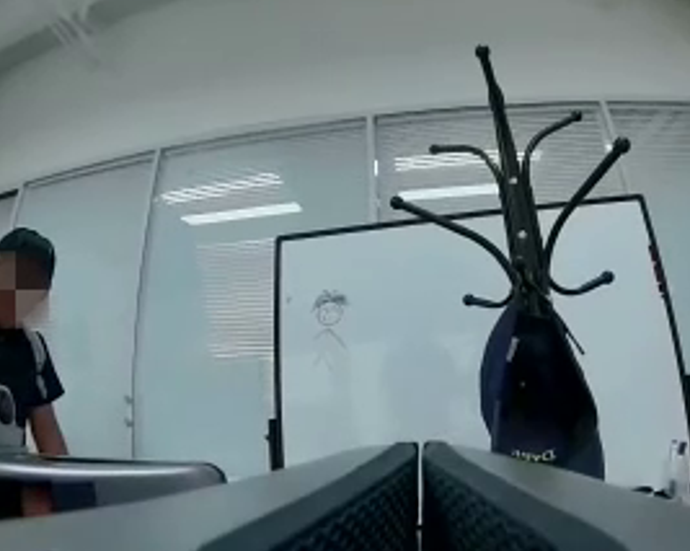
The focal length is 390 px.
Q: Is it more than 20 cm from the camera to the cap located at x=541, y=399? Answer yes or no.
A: Yes
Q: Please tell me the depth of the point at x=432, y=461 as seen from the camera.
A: 9.6 cm
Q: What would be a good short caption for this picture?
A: Coat rack in a glass-walled office
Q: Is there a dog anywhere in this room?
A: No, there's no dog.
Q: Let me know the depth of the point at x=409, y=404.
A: 104.3 cm
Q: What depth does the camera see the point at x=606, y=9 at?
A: 158.2 cm
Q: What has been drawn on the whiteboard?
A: There is a simple stick figure with a round face and scribbled hair.
